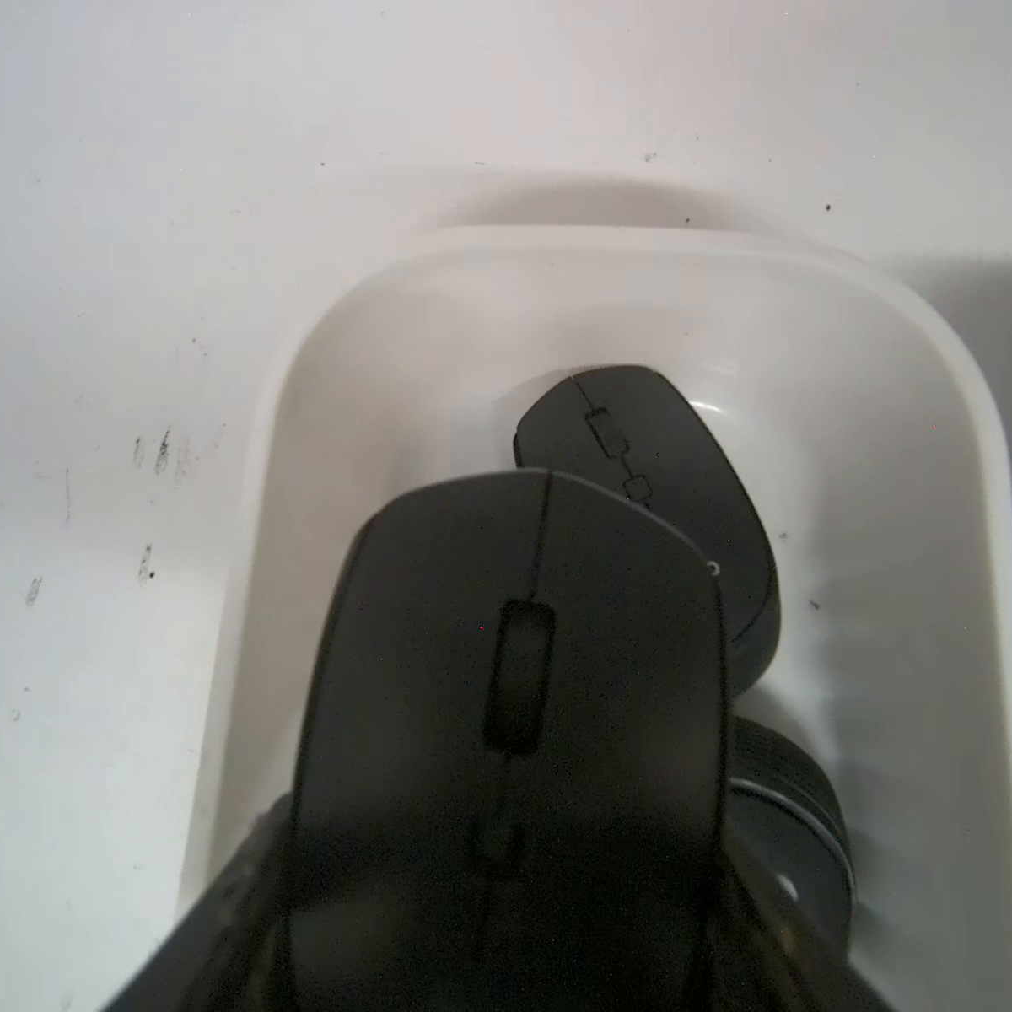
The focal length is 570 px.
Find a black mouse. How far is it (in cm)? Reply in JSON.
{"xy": [611, 427], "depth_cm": 16.6}
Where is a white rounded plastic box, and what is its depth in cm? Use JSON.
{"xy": [825, 374], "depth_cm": 14.7}
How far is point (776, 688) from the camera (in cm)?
16.7
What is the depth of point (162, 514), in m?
0.200
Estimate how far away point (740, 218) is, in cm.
20.6
